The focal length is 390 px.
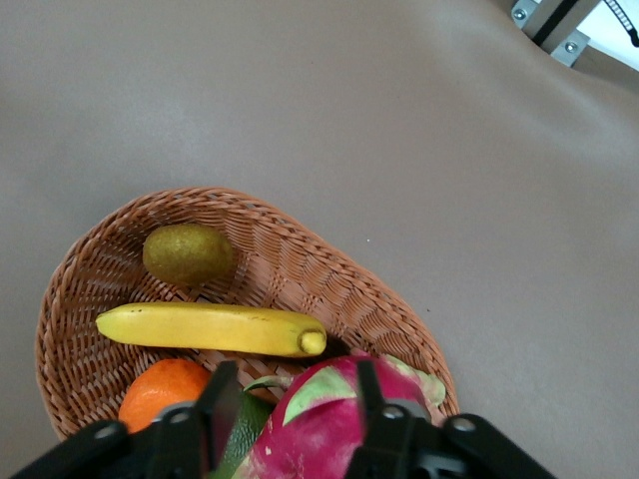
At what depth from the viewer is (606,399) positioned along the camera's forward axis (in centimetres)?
33.5

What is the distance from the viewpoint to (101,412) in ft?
1.024

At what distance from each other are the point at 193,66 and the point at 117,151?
0.116 m

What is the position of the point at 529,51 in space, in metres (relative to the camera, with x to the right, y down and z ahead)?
(0.207, -0.189, 0.381)

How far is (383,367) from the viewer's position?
263 mm

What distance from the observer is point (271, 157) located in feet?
1.241

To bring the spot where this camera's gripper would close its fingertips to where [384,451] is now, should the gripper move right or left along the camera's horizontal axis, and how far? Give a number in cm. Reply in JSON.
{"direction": "right", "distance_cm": 2.6}

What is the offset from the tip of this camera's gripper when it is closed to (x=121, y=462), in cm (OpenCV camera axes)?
(-4.3, 0.0, -6.1)

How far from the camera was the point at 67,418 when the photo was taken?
0.294 metres

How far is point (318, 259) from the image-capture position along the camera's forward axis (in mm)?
305

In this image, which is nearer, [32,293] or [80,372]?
[80,372]

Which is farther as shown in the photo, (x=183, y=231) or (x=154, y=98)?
(x=154, y=98)

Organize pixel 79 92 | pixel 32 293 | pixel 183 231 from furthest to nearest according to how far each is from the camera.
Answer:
1. pixel 79 92
2. pixel 32 293
3. pixel 183 231

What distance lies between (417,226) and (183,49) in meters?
0.301

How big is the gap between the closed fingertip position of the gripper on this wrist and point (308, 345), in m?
0.082

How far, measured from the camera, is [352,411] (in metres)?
0.232

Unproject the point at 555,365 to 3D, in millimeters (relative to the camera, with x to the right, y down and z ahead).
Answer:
(208, 111, 340)

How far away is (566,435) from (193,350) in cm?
33.6

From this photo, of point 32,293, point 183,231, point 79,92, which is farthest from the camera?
point 79,92

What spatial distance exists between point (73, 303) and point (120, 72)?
0.799ft

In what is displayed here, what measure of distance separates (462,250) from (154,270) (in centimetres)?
26.9

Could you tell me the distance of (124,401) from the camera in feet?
0.925

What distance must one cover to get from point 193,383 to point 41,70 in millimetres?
366

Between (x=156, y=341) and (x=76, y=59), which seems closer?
(x=156, y=341)

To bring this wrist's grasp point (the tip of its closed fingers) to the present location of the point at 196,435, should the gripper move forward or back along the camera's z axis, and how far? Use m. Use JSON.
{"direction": "back", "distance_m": 0.057}

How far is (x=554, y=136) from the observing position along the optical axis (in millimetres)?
369

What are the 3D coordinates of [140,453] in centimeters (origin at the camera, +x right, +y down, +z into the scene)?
(-5.0, 5.8, 10.5)
